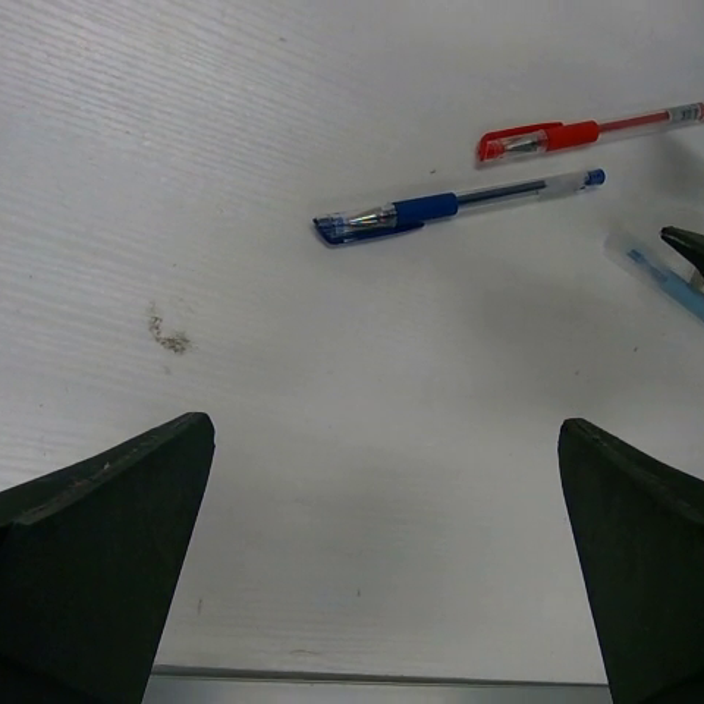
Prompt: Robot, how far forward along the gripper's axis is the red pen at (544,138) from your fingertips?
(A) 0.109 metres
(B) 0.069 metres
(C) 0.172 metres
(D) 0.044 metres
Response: (C) 0.172 metres

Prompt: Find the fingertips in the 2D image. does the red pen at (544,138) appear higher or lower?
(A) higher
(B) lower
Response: (A) higher

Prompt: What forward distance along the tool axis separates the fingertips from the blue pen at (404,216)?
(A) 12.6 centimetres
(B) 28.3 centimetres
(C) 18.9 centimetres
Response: (A) 12.6 centimetres

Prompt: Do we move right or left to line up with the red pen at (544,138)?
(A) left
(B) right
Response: (B) right

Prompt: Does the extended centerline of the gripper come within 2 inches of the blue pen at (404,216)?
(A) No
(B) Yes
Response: (B) Yes

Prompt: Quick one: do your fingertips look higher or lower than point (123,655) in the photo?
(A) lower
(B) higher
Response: (B) higher

